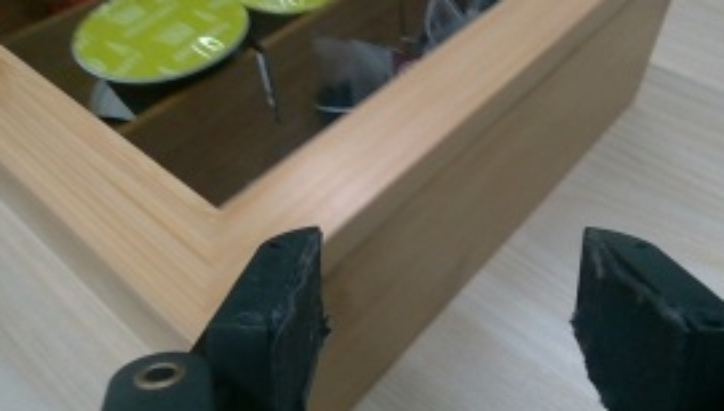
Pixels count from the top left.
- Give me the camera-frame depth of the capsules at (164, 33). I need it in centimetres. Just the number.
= 18.4
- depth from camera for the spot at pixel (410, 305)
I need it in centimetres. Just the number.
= 17.7
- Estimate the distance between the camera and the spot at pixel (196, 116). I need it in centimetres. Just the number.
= 18.2
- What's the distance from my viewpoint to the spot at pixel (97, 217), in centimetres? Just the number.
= 12.9
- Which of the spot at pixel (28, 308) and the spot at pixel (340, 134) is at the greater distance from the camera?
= spot at pixel (28, 308)
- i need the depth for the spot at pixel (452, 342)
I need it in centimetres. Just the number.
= 19.7
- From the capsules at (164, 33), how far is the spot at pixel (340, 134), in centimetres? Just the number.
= 7.8
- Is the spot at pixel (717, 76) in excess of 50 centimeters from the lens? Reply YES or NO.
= NO
